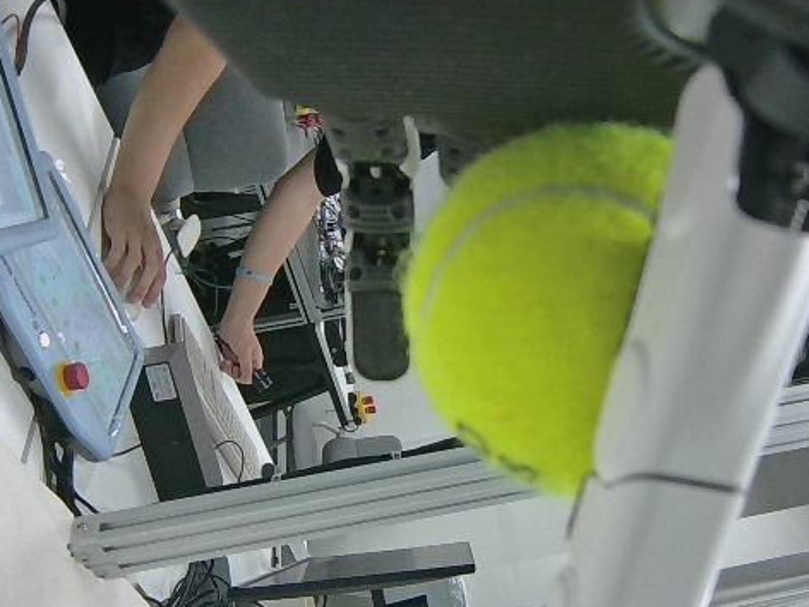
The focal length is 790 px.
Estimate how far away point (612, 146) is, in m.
0.108
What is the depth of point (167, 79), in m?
1.168
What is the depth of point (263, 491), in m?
0.700
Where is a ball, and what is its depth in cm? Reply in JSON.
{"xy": [527, 264], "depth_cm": 10.9}
